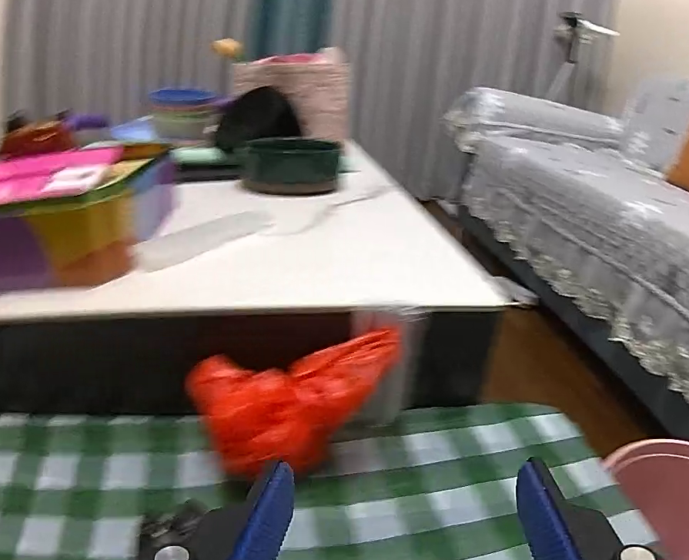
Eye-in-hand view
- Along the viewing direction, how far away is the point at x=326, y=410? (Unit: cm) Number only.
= 28.6
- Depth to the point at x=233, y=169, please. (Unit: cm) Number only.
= 67.4
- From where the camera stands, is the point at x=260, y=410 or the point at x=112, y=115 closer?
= point at x=260, y=410
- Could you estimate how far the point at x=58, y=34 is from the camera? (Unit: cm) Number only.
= 166.3
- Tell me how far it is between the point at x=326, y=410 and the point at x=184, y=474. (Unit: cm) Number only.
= 11.8
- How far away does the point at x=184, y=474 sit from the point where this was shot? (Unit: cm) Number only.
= 30.2
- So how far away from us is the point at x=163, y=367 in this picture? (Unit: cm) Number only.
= 32.5
